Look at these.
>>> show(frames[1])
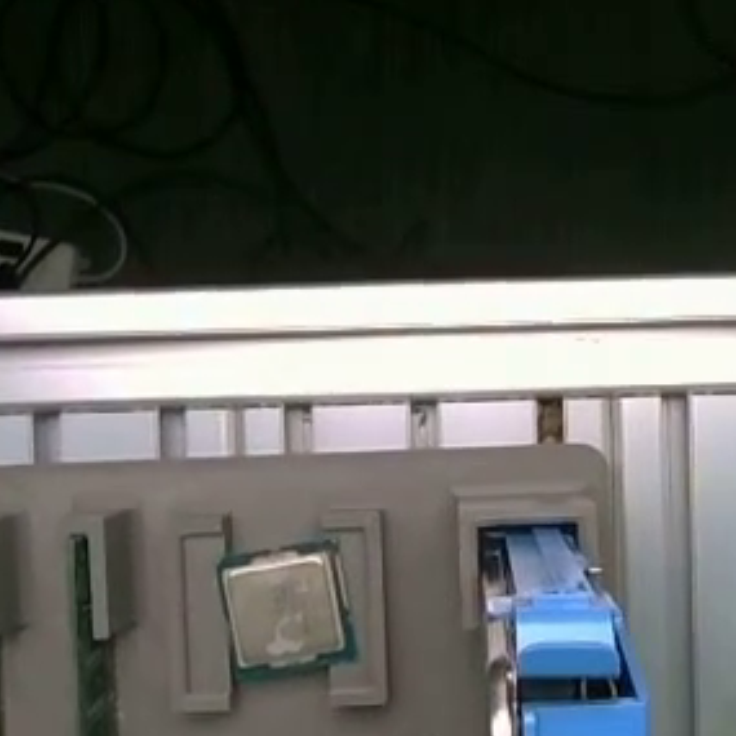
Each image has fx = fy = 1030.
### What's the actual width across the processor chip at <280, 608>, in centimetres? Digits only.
3.7

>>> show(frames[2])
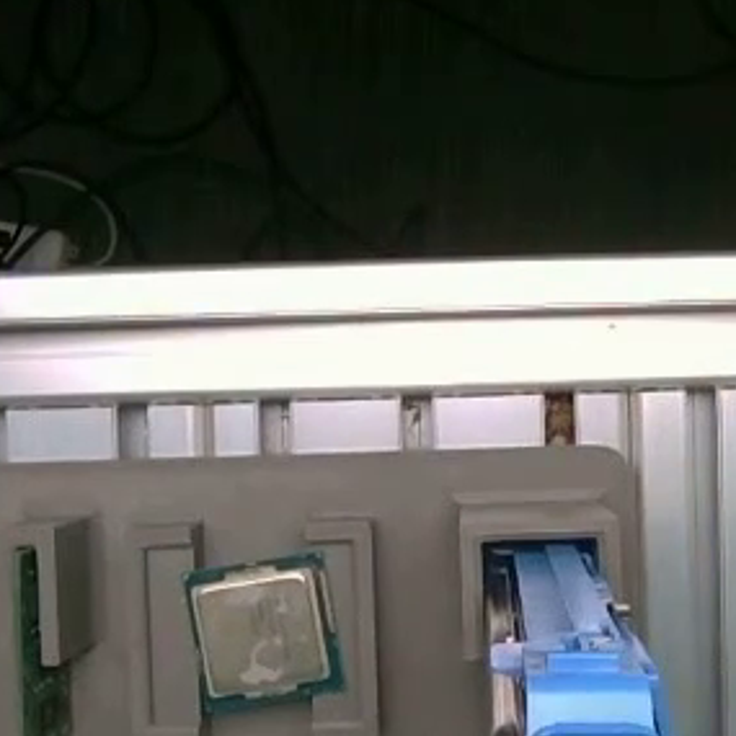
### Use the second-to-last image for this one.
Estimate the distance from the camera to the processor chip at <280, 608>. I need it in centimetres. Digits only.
30.1

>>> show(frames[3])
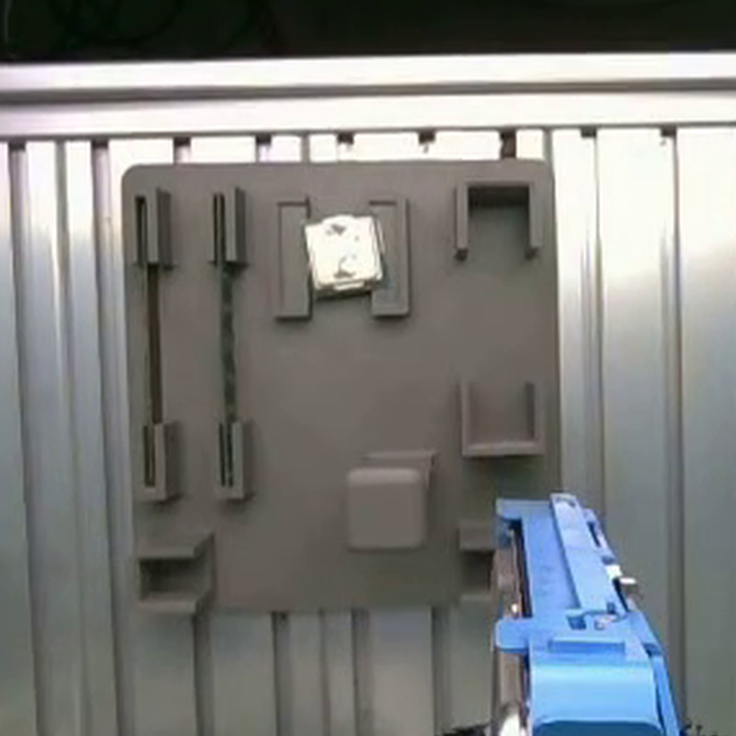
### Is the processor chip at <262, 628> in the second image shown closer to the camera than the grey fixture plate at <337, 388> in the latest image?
yep

